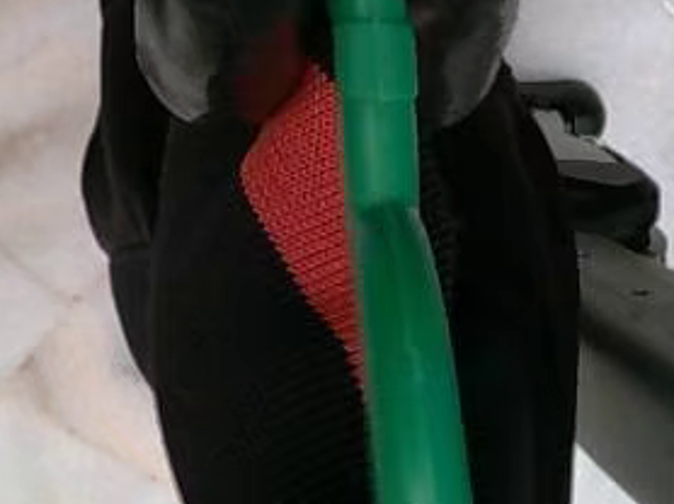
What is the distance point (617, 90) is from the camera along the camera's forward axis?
0.85 meters

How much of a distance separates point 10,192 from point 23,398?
215 millimetres

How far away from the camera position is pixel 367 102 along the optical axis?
0.222 feet

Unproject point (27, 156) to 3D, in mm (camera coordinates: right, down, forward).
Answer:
(-274, -85, 833)

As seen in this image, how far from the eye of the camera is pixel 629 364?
35.1 centimetres

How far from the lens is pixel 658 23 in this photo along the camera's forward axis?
82.3 cm

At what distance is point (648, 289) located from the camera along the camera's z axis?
38.2cm

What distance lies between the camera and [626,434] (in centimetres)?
35.0

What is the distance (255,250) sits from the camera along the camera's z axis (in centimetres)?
9.1

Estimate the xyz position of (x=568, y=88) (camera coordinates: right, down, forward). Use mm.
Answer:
(196, -140, 825)

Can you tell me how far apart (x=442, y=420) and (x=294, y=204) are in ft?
0.09

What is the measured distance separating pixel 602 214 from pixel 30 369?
2.040 feet

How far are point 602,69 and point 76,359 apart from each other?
0.55m

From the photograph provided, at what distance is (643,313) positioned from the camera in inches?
14.31

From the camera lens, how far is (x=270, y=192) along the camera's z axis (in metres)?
0.09

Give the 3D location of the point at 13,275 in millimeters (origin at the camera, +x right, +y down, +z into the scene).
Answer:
(-300, 21, 880)

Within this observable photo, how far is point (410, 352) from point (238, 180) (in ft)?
0.11
